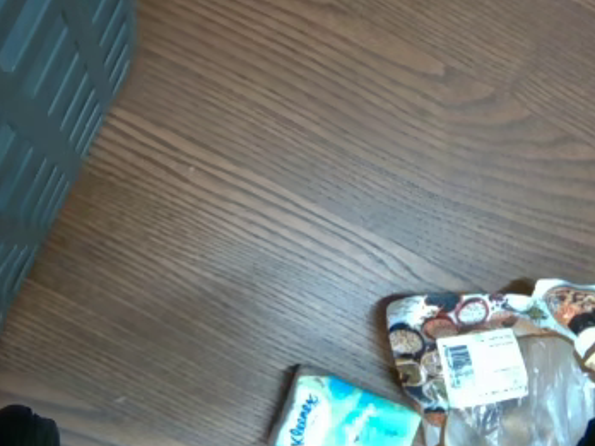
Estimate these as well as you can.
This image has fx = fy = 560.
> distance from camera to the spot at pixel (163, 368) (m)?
Somewhere near 0.323 m.
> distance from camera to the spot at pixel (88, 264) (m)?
Somewhere near 0.323 m.
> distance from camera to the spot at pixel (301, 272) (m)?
Somewhere near 0.340 m.
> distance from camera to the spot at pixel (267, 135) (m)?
Somewhere near 0.345 m.
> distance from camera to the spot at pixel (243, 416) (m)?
Somewhere near 0.326 m.
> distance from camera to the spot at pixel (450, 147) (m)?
Somewhere near 0.362 m.
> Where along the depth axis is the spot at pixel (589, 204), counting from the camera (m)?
About 0.373 m from the camera.
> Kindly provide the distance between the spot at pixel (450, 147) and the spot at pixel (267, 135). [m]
Somewhere around 0.119 m.
